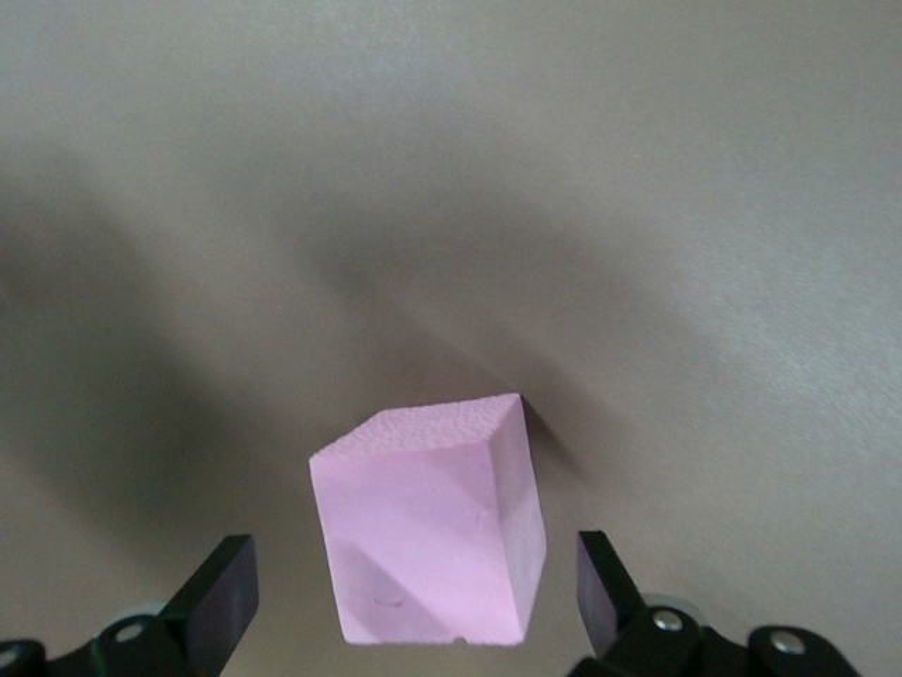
From this vantage point, how far off is the pink block near <427, 497>, in cm? Tell me briefly.
About 15.2 centimeters.
If the end effector should aim straight at the pink block near <427, 497>, what in-plane move is needed, in cm? Tell me briefly.
Just 0.3 centimeters to the right and 1.7 centimeters up.
